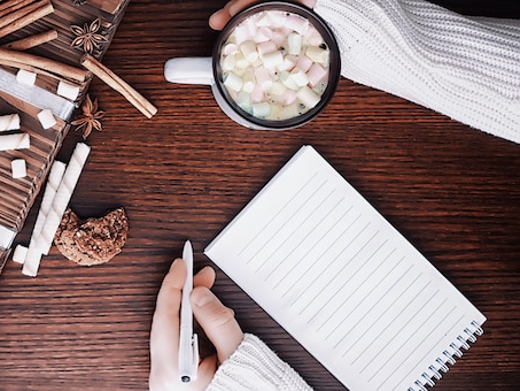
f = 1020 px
Estimate the camera's range to the wafer roll stick seen at (56, 208). (Unit: centimeters) Answer in JSON. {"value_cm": 92.1}
How far into the scene is the cinnamon stick seen at (31, 62), counting from the camera, in centimeters? Answer in JSON. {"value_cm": 89.1}
distance camera the spot at pixel (137, 112)
(Unit: centimeters) Answer in JSON. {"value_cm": 93.6}
